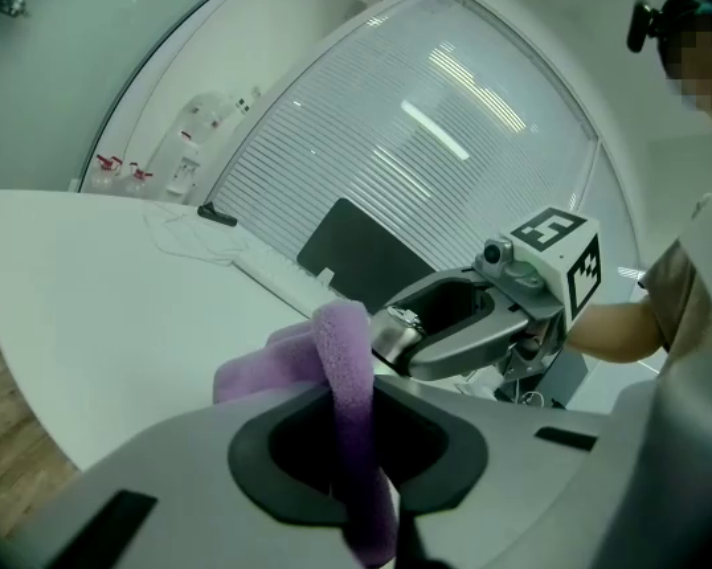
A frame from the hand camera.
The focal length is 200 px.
shallower of the purple fleecy cloth seen at [348, 368] and the spot at pixel [466, 381] = purple fleecy cloth seen at [348, 368]
the spot at pixel [275, 181] range from camera (millimetres) = 567
measured depth of the spot at pixel [458, 271] (millimetres) = 196
the spot at pixel [395, 238] range from camera (millimetres) = 585
more remote of the spot at pixel [187, 249] and the spot at pixel [320, 348] = spot at pixel [187, 249]
the spot at pixel [466, 381] → the spot at pixel [441, 371] length (millimetres) = 773
the spot at pixel [441, 371] depth (from camera) (millimetres) = 122
